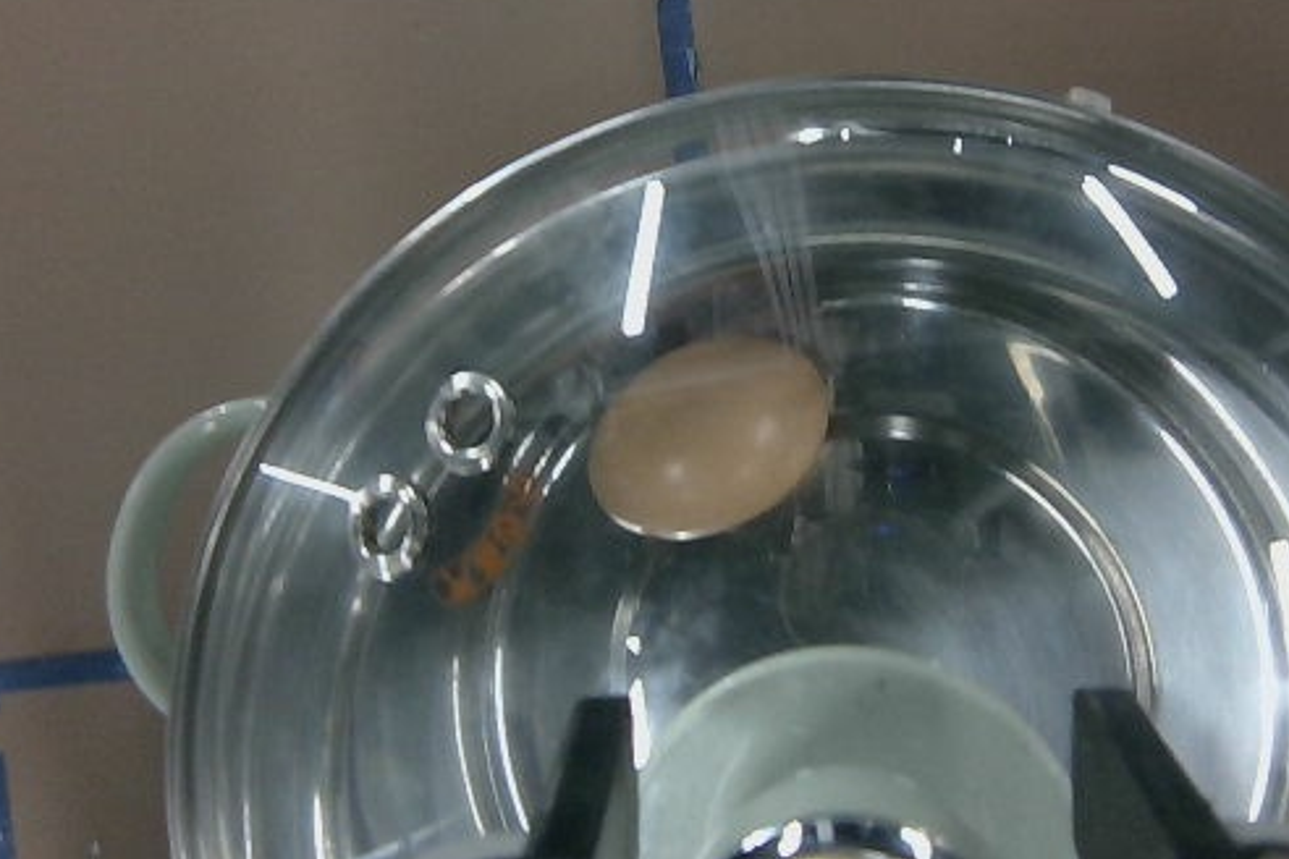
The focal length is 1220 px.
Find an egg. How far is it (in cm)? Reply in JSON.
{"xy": [711, 433], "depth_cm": 27.3}
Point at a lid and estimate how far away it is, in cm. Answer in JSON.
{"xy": [1175, 422], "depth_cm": 25.7}
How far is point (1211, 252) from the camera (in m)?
0.218
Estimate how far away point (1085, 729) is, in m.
0.146
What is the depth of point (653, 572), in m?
0.302
